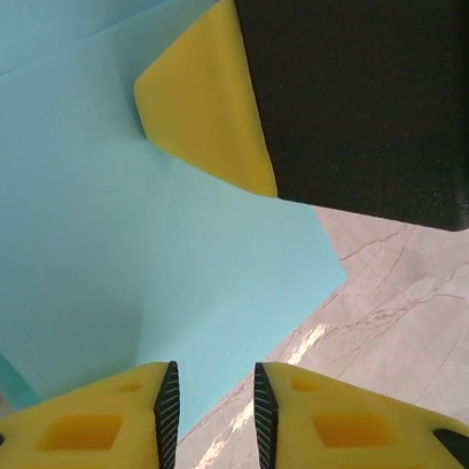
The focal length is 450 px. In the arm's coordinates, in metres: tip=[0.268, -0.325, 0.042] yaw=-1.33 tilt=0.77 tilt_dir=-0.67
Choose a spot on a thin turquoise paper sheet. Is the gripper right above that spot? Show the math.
Thin turquoise paper sheet: at (83, 256)
Going straight down, the gripper lands at: (156, 355)
Gap right in the image ≈ -0.019 m
Gap up in the image ≈ 0.026 m
Image right, in the arm's axes = (cos(yaw), sin(yaw)) = (cos(-1.33), sin(-1.33)) = (0.238, -0.971)
Image up, in the arm's axes = (-sin(yaw), cos(yaw)) = (0.971, 0.238)
Move = gap right × image right + gap up × image up = -0.019 × (0.238, -0.971) + 0.026 × (0.971, 0.238) = (0.021, 0.025) m
Target = tip + move = (0.268, -0.325) + (0.021, 0.025) = (0.289, -0.300) m
Distance to move = √(0.021² + 0.025²) = 0.033 m
Lined up (within 0.02 m)? 0.033 ≥ 0.02, so no
